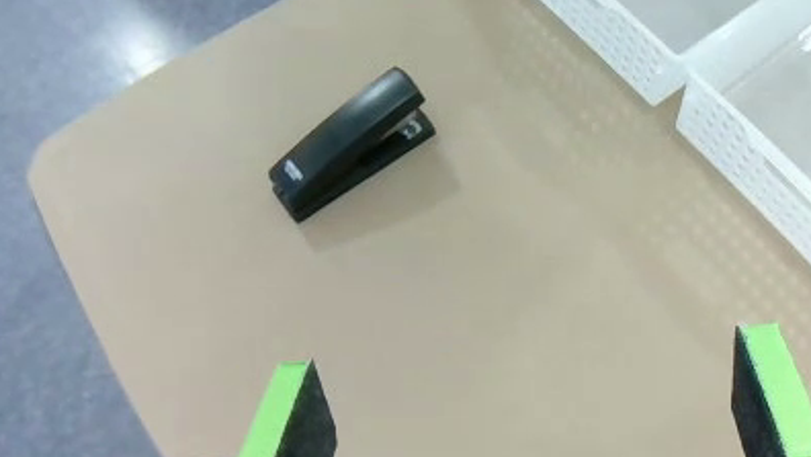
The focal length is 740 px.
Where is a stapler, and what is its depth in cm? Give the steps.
Pixel: (351, 142)
Edges: (280, 200), (421, 94)
Span in the image = sqrt((421 - 280)^2 + (200 - 94)^2) = 176 px
True span: about 11.5 cm
Distance = focal length * true span / span in the image = 740 * 11.5 / 176 = 48.4 cm
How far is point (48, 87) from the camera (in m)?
1.636
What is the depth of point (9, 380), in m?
1.255
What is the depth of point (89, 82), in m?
1.647
